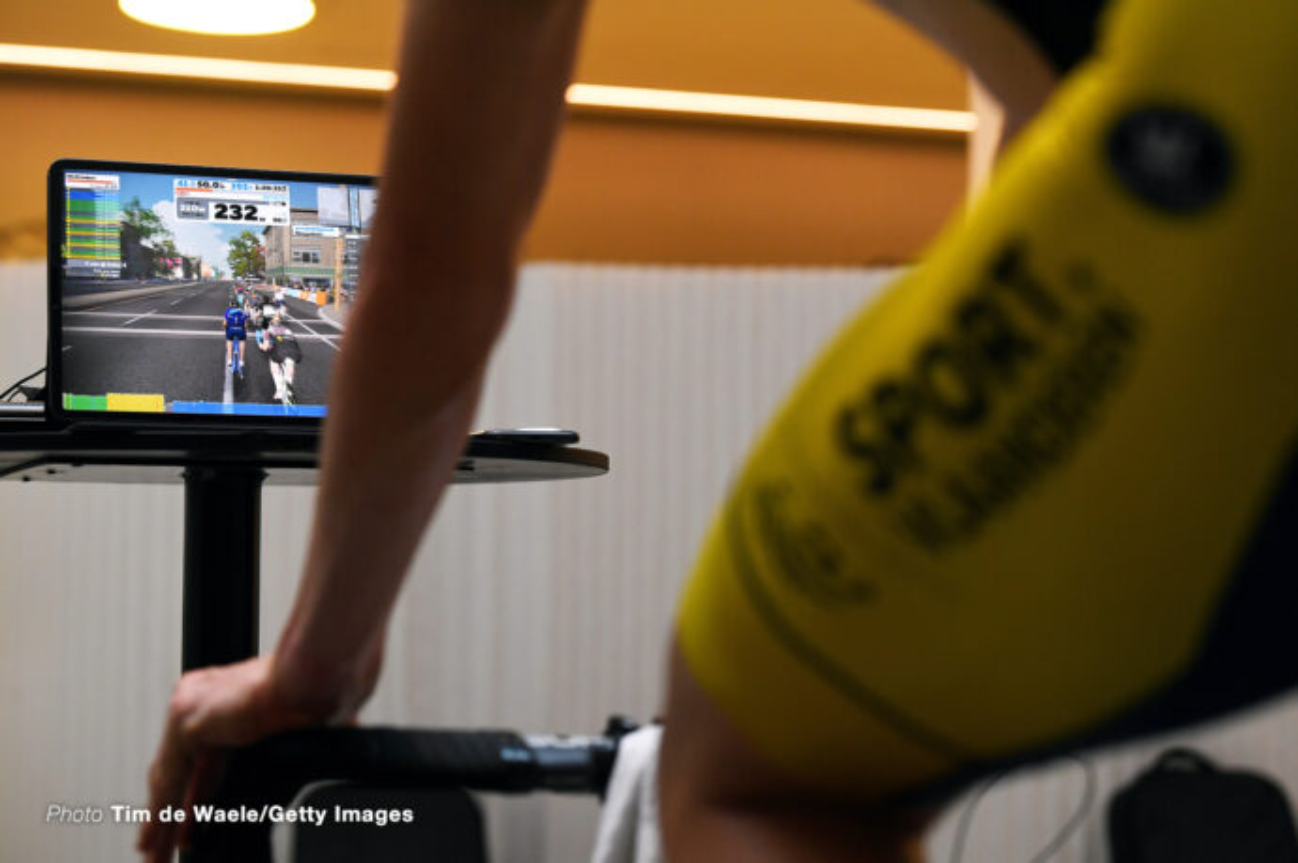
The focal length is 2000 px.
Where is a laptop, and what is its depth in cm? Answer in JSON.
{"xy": [200, 292], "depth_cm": 206.8}
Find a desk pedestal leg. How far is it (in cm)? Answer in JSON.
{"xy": [221, 564], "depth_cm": 188.5}
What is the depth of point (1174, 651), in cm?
94.4
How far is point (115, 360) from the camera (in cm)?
196.1
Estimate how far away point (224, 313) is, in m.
2.06
